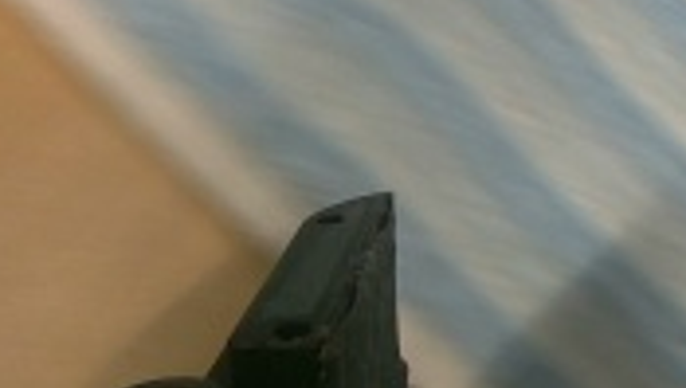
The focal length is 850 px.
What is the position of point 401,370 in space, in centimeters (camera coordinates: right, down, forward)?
(0.9, 2.5, 12.0)

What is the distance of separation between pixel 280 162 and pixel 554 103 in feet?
0.142

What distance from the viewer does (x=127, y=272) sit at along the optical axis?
13.1 centimetres

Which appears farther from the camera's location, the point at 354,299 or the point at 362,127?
the point at 362,127

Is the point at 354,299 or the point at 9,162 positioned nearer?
the point at 354,299

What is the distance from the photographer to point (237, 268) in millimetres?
129

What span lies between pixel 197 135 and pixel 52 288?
0.030 m

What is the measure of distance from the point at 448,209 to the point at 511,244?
0.011 m

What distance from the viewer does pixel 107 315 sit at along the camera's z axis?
13.0 centimetres

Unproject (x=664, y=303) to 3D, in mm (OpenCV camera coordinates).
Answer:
(48, 16, 122)

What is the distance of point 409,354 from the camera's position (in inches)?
4.88

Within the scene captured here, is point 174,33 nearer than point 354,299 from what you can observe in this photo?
No

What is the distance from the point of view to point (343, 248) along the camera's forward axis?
0.090m

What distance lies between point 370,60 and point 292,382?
0.073 metres

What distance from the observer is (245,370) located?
74 mm

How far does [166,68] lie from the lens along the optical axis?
13.8cm

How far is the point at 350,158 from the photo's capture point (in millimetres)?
132

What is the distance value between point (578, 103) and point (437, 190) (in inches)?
1.04

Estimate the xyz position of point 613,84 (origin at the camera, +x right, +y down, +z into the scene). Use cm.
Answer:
(4.3, -1.8, 13.1)

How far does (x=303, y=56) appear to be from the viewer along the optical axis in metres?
0.136
